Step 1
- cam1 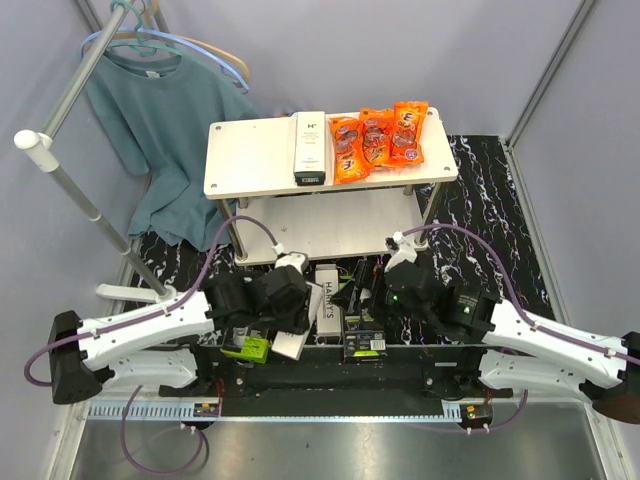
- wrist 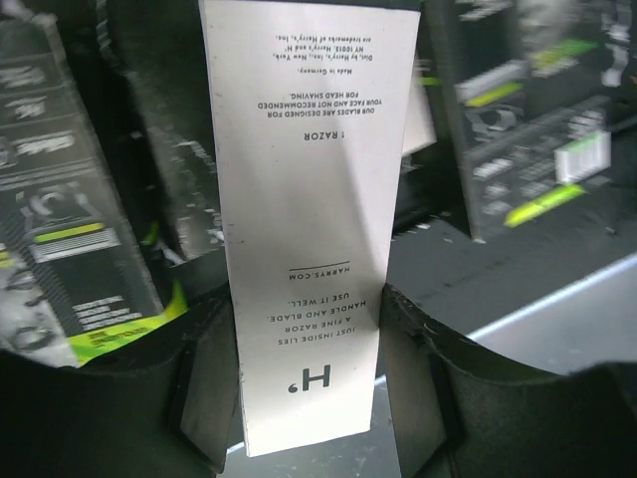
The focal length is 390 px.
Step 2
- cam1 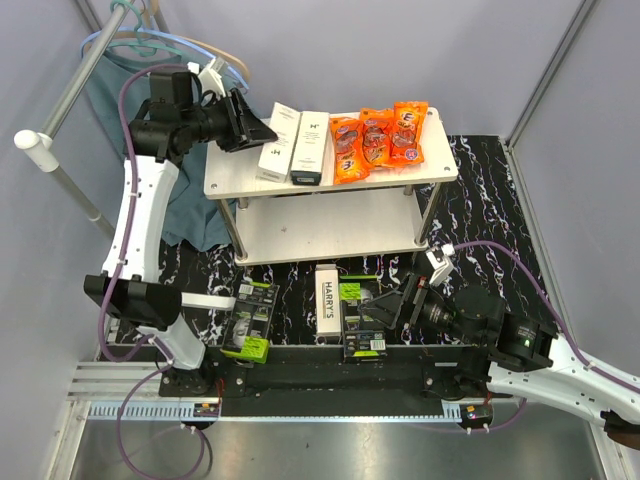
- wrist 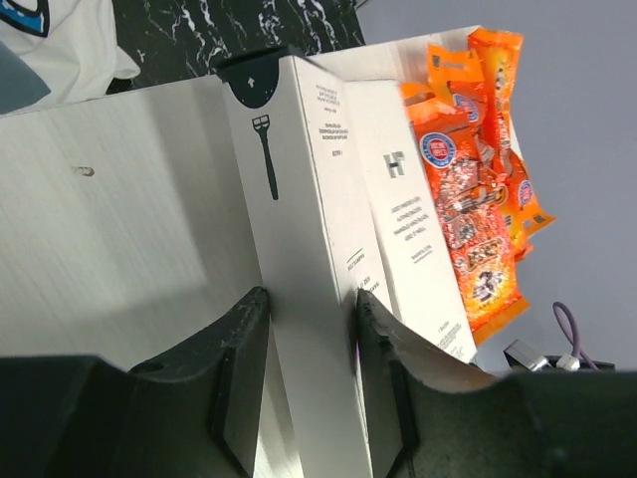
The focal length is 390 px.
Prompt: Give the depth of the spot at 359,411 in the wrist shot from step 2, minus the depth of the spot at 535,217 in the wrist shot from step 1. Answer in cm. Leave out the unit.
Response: -17

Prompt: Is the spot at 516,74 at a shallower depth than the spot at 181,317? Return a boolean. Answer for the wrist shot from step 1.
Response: False

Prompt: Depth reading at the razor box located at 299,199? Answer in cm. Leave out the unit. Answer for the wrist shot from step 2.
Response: 13

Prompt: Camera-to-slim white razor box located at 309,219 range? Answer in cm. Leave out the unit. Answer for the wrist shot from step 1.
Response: 11

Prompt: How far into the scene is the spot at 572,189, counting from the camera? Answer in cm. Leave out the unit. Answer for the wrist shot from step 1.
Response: 24

